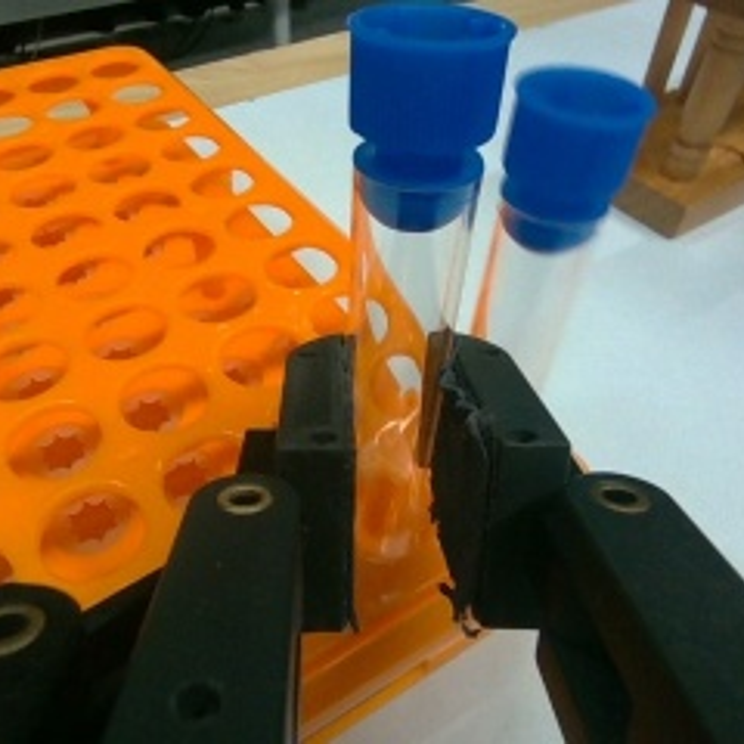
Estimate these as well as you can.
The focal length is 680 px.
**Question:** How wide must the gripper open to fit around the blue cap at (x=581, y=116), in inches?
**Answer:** 0.6

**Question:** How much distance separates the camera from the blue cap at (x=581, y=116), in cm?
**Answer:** 7.7

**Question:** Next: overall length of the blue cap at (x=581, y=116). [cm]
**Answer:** 2.2

